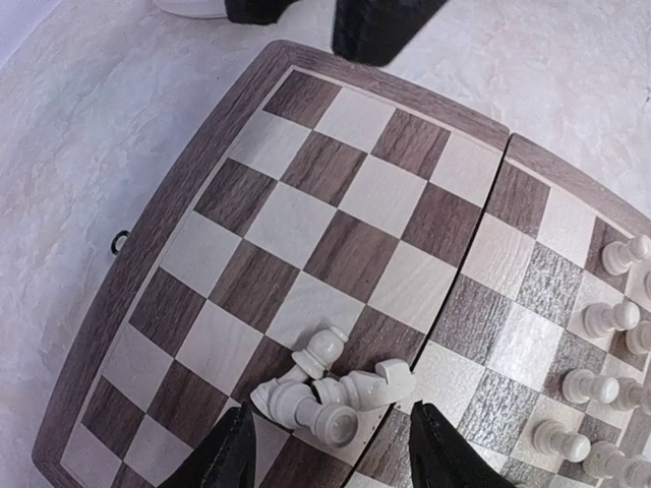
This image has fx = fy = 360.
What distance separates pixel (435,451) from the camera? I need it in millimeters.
About 70mm
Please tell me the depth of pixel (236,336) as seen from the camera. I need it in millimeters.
About 142mm
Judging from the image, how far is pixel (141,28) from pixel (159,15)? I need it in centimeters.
About 1.9cm
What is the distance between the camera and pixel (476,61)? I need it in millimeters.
About 205mm
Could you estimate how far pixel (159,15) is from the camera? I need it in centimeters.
About 24.0cm
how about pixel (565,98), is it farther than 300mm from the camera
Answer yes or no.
No
